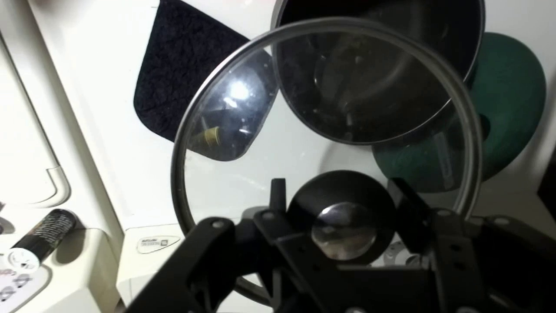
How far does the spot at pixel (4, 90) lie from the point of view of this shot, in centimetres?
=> about 37.9 centimetres
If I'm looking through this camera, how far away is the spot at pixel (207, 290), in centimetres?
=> about 9.8 centimetres
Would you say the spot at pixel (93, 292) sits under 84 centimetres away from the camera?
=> yes
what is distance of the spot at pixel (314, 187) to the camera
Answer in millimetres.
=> about 137 millimetres
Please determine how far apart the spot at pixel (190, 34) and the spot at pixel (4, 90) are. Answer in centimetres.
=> about 23.3 centimetres
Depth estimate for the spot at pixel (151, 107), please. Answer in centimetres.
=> about 40.1 centimetres
